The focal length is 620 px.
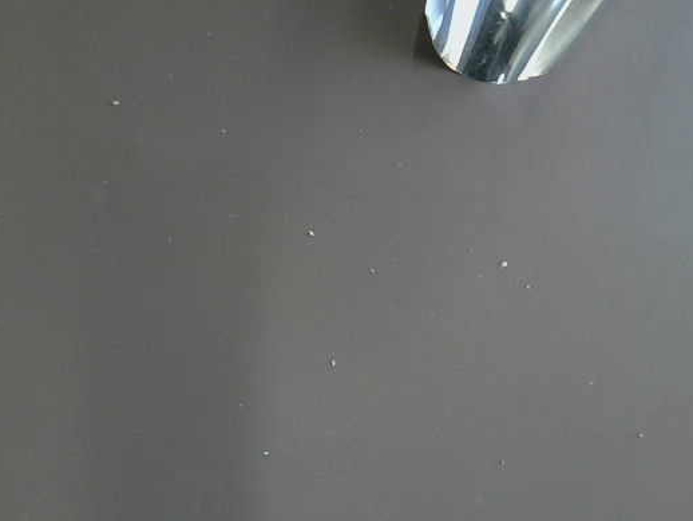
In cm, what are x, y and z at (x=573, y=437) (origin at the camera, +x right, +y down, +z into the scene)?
(12.1, 9.4, 33.1)

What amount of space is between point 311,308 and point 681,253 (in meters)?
0.196

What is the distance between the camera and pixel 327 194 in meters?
0.315

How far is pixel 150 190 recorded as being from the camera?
0.313 meters

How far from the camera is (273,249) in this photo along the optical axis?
318 millimetres

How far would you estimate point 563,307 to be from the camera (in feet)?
1.061

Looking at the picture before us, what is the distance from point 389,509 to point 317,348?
9.5cm

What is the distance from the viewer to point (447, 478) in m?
0.332

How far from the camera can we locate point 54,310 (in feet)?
1.045

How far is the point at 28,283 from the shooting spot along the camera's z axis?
31.7cm

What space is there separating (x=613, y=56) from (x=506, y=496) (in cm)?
23.7

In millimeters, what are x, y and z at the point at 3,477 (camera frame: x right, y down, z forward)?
(-178, 113, 327)

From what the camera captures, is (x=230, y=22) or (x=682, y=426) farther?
(x=682, y=426)

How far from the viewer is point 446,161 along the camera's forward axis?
12.37 inches

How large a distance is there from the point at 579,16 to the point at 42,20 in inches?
10.28

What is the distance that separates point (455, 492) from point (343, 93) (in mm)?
218

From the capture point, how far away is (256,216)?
31.6 centimetres

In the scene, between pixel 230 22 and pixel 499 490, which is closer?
pixel 230 22

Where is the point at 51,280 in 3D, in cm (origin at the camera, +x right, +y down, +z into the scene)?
(-14.9, 1.0, 31.7)

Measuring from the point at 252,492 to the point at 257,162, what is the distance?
17.3cm
